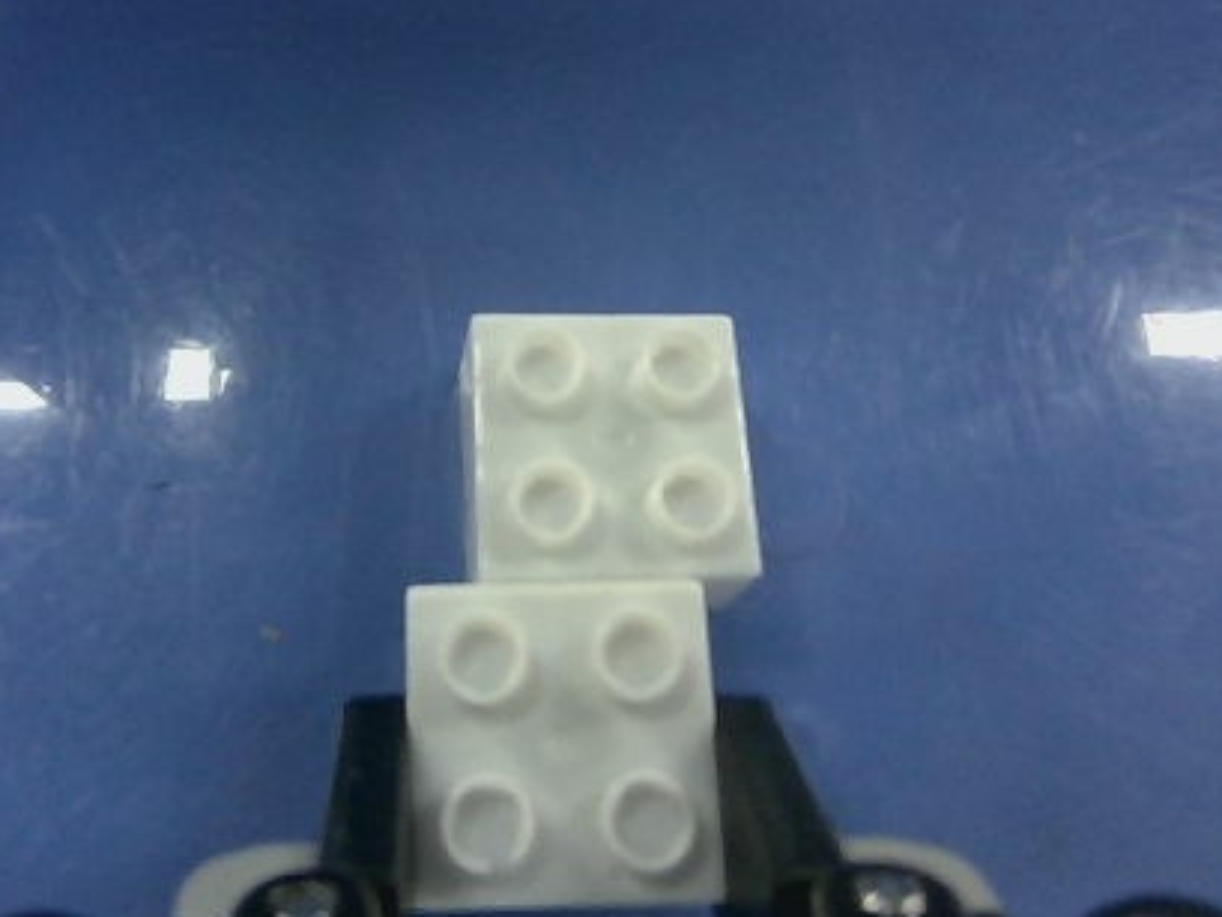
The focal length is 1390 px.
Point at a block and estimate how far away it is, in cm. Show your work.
Position in the image: (557, 694)
Endpoints: (560, 582), (565, 908)
Size in pixels = √((565 − 560)² + (908 − 582)²) = 326 px
Physical size ≈ 3.2 cm
Distance from the camera = focal length × physical size / size in pixels = 1390 × 3.2 / 326 = 13.6 cm
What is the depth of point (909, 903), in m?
0.111
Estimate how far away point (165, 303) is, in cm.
18.5
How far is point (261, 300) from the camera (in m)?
0.186
